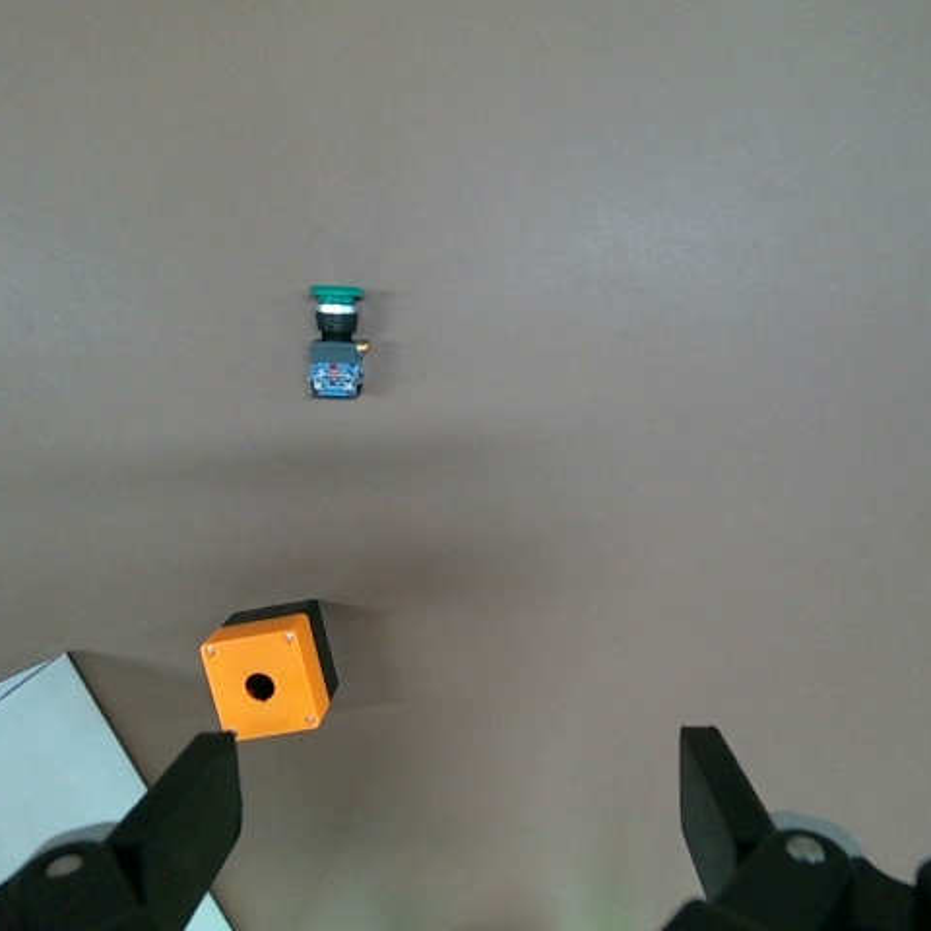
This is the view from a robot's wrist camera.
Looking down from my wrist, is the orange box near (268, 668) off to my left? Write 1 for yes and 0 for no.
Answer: 1
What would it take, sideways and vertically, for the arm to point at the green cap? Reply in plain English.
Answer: 0.100 m to the left and 0.138 m up, then it's aligned.
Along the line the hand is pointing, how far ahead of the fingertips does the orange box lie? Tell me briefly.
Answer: About 0.365 m, forward only.
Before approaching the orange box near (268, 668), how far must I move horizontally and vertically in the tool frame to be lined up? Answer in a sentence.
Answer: The alignment correction needed for the orange box near (268, 668) in the gripper frame is 0.159 m to the left and 0.127 m down.
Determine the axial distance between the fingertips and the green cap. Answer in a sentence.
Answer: That'd be 0.382 m.
